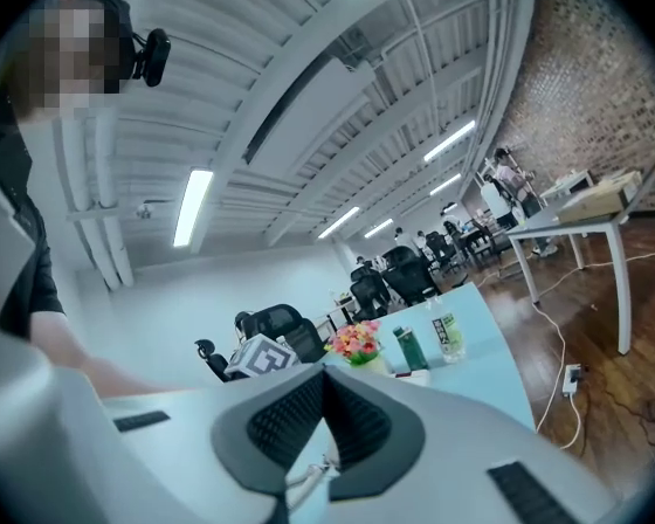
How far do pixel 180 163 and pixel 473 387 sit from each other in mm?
2724

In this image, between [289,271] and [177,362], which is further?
[289,271]

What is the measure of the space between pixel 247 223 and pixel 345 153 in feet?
7.184

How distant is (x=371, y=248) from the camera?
196.39 inches

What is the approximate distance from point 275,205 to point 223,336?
2441 mm

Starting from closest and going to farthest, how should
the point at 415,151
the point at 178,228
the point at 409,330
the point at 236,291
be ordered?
the point at 409,330 → the point at 178,228 → the point at 236,291 → the point at 415,151

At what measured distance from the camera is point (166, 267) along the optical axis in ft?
7.373

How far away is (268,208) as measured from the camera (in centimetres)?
295.2

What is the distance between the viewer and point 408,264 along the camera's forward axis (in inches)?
50.73

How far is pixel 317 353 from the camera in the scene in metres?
0.900

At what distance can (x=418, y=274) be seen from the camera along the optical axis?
126.7 cm

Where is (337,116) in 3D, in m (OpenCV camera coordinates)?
(0.108, -1.591, 1.645)

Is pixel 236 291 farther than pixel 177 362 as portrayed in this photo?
Yes

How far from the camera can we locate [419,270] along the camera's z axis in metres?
1.247

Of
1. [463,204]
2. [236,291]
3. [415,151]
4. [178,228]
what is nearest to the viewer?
[178,228]

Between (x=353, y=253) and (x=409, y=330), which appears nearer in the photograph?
(x=409, y=330)

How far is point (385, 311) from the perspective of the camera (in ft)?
8.379

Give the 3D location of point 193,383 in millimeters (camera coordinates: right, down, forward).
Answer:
(-1869, 1648, 1774)

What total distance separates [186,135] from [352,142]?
86.20 inches

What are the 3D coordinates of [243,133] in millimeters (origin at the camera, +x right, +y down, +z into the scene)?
(-762, -1192, 1361)

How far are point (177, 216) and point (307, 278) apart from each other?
9.275 ft

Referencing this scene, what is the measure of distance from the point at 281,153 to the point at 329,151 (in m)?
1.037

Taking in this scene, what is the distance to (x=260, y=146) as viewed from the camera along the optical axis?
5.203 feet
